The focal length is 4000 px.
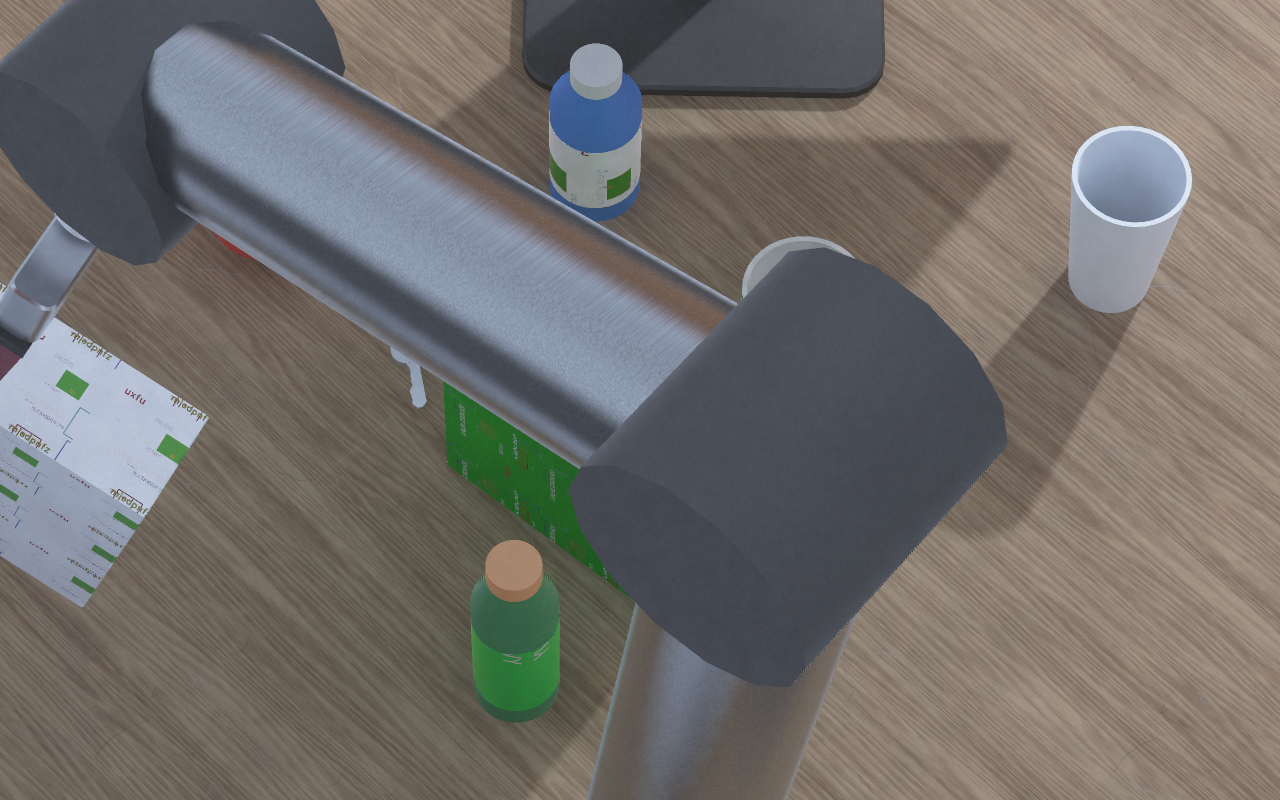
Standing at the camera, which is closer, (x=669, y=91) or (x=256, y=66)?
(x=256, y=66)

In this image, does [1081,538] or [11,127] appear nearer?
[11,127]

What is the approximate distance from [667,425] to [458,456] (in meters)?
0.873

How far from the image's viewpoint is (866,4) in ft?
8.004

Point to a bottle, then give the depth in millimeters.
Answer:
(595, 135), 2293 millimeters

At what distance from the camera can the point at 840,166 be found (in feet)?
7.850

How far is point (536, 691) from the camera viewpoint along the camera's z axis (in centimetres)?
218.0

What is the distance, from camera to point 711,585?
1.411 m

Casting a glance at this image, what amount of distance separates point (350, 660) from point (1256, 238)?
59.8 centimetres

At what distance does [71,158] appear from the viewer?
5.629 feet

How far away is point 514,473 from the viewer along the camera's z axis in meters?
2.229

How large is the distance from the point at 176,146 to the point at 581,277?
9.95 inches

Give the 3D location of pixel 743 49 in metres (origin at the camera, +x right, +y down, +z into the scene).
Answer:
(0.063, -0.212, 2.421)

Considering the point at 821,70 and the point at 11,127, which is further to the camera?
the point at 821,70

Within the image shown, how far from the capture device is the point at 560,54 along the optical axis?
7.931ft

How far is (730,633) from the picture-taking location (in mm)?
1430

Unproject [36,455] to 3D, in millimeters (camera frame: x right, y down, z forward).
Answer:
(-293, 27, 1941)

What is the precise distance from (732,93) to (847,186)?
3.64 inches
